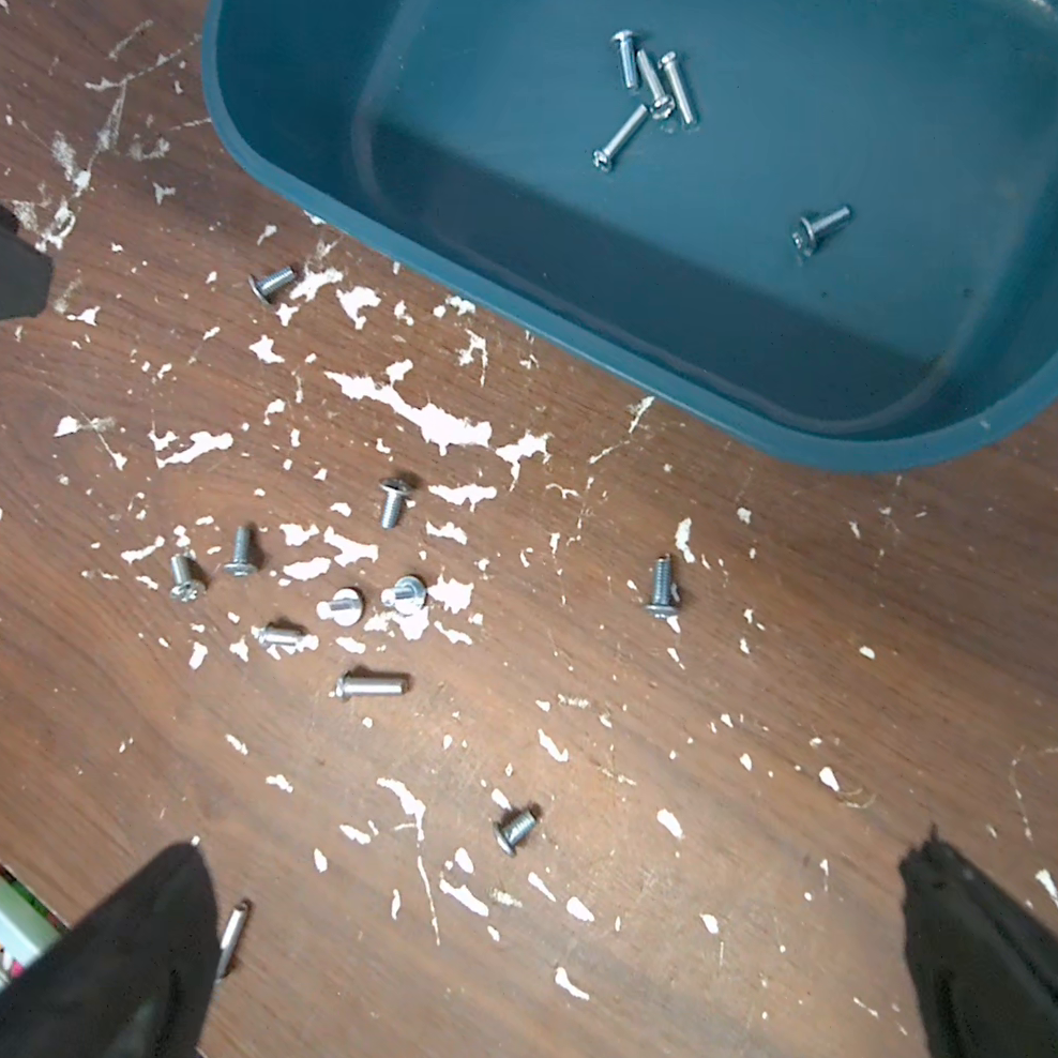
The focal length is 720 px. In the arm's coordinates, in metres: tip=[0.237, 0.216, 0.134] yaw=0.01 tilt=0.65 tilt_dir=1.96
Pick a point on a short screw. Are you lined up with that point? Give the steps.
Short screw: pixel (663, 603)
Spot straight below the gripper: (669, 722)
Error right in the picture ≈ -0.001 m
Error up in the picture ≈ 0.033 m
Picture right, in the arm's axes = (cos(yaw), sin(yaw)) = (cos(0.01), sin(0.01)) = (1.000, 0.010)
Picture up, in the arm's axes = (-sin(yaw), cos(yaw)) = (-0.010, 1.000)
Move = error right * picture right + error up * picture up = -0.001 * (1.000, 0.010) + 0.033 * (-0.010, 1.000) = (-0.001, 0.033) m
New position = tip + move = (0.237, 0.216) + (-0.001, 0.033) = (0.236, 0.249) m
Distance to move = sqrt((-0.001)^2 + 0.033^2) = 0.033 m
Lined up (within 0.02 m)? 0.033 >= 0.02, so no
